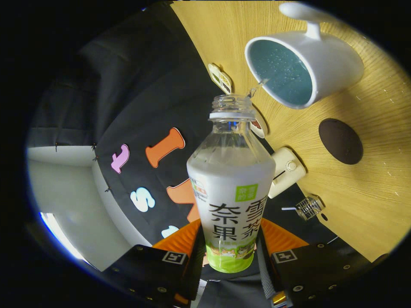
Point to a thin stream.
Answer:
[255, 88]

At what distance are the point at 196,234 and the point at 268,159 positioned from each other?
0.091m

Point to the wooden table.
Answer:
(381, 141)

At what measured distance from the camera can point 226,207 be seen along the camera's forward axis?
0.077 meters

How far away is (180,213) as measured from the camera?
804mm

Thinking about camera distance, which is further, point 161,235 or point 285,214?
point 161,235

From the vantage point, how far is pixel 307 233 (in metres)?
0.560

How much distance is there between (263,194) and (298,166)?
353 mm

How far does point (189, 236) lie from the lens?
0.097 m

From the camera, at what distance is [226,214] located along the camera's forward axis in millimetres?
79

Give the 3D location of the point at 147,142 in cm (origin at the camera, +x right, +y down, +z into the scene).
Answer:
(-40.1, -9.4, 90.4)

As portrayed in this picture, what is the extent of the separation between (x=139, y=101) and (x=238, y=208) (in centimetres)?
114.2

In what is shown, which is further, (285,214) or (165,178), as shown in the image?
(165,178)

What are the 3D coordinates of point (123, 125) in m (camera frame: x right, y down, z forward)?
(-0.697, -0.272, 1.008)

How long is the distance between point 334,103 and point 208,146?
177 mm

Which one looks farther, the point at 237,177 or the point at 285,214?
the point at 285,214

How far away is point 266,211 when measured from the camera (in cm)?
65.9

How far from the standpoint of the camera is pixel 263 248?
0.235 feet

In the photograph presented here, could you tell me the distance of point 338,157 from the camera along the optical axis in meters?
0.158
